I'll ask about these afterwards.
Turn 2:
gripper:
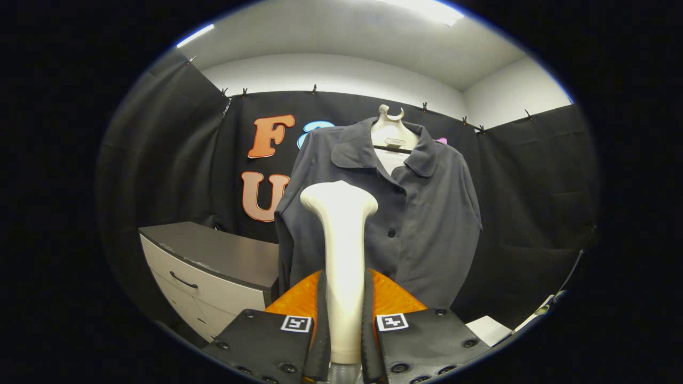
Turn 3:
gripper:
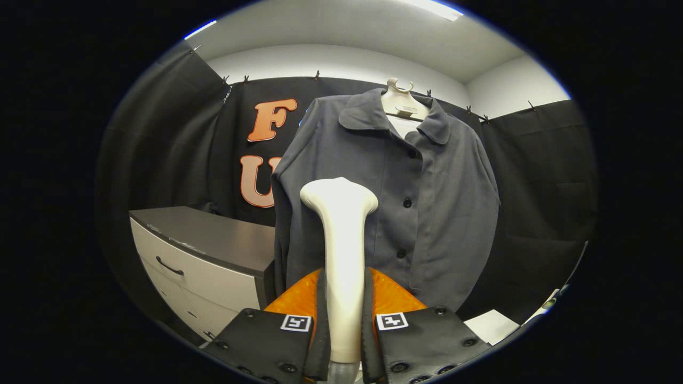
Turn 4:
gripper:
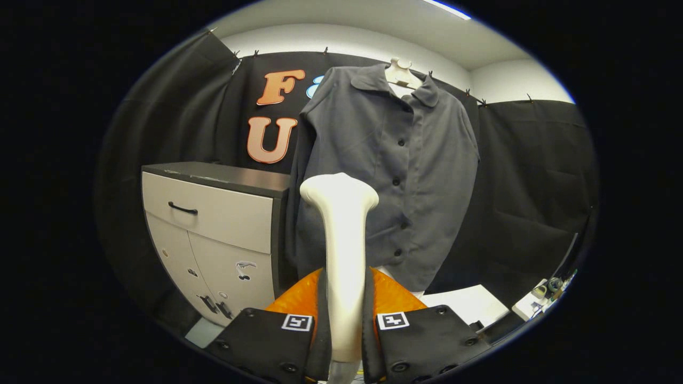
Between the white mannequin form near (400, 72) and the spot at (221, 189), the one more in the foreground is the spot at (221, 189).
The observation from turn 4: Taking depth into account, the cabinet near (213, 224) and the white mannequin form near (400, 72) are 26.0 in apart.
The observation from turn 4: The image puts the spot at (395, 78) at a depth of 13.3 in.
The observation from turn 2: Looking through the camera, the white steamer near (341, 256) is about 4.9 in away.
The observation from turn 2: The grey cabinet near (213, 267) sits 10.6 in from the camera.
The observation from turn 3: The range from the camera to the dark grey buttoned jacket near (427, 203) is 10.5 in.
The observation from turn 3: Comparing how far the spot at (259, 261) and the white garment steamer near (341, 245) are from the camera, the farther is the spot at (259, 261).
